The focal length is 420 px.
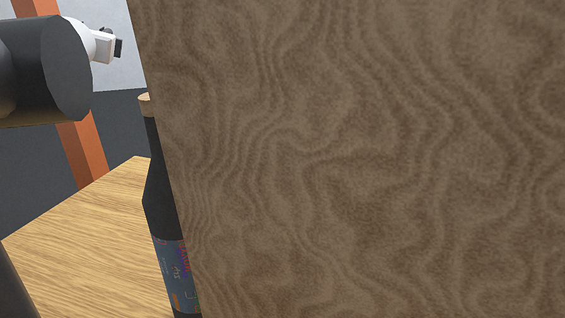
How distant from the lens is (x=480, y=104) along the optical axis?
199 millimetres

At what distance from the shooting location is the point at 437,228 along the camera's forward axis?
0.240 meters

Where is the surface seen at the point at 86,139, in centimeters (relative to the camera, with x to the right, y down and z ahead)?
(-75.5, -7.7, 162.2)

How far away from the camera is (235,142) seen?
0.917 ft

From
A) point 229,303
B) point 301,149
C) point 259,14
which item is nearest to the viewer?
point 259,14

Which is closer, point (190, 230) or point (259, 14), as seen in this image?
point (259, 14)

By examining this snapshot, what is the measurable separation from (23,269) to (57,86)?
1.586 ft

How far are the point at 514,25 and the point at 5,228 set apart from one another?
237.0 cm

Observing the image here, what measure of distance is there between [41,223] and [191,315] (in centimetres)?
43.6

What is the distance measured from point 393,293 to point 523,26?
6.99 inches

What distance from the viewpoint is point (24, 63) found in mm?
295

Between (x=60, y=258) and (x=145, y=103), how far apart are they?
1.370 ft

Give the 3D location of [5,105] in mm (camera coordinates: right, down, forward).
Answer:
(-195, -38, 297)

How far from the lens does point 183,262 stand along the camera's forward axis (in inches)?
18.37

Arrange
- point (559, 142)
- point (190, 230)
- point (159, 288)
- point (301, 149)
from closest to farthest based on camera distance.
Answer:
1. point (559, 142)
2. point (301, 149)
3. point (190, 230)
4. point (159, 288)

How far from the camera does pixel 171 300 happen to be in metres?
0.507

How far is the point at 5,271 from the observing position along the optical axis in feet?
0.930

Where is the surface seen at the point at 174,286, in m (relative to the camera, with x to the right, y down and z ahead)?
(-0.125, 0.148, 0.487)

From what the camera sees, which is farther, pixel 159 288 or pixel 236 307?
pixel 159 288

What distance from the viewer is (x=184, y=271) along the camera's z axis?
472mm

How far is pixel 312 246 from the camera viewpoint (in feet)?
0.954

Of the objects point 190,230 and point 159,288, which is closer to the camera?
point 190,230
